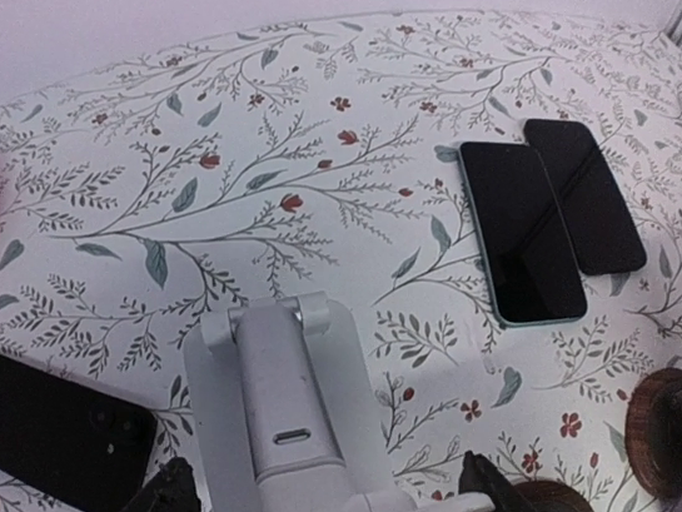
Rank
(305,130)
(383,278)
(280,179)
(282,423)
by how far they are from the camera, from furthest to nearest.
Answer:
(305,130) > (280,179) > (383,278) > (282,423)

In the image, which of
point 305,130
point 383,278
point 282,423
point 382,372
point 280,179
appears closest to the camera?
point 282,423

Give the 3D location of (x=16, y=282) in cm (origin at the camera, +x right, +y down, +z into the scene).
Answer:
(-23.4, 1.8, 24.7)

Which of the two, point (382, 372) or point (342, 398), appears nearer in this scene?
point (342, 398)

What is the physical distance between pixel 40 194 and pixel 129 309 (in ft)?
0.471

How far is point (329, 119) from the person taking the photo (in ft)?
1.079

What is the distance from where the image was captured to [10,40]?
29.2cm

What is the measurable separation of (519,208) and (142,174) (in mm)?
279

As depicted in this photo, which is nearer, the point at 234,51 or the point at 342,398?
the point at 342,398

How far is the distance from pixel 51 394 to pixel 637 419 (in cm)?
36.8

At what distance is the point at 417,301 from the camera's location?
25.8 centimetres

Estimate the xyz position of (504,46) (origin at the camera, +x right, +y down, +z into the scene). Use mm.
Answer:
(179, -227, 404)

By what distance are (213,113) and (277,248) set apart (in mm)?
142

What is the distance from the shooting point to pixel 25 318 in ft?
0.770

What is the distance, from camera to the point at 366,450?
14.4 cm

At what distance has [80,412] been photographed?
20.4 centimetres

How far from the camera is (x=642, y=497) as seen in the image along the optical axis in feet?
0.650

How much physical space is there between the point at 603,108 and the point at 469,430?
1.167 ft

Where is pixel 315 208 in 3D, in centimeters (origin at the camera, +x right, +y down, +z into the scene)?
(-1.7, -3.2, 28.7)

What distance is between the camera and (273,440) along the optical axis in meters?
0.094

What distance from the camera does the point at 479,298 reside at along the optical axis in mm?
261

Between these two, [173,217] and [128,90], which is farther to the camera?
[128,90]
